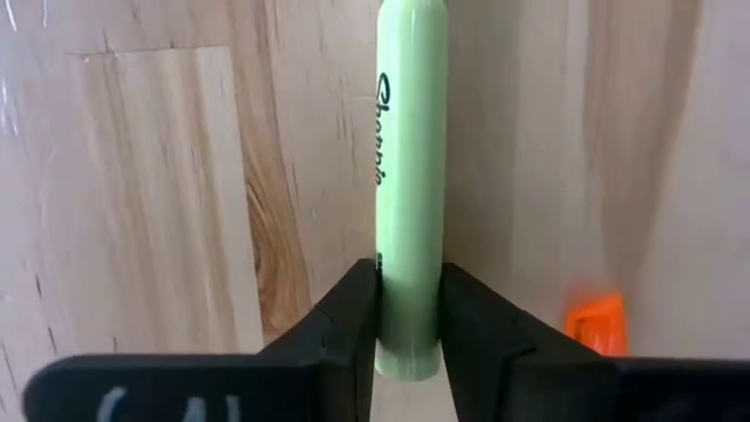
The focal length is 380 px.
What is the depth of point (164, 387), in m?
0.035
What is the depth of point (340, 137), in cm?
8.0
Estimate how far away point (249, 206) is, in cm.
8.3
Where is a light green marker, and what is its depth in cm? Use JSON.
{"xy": [413, 22], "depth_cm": 7.3}
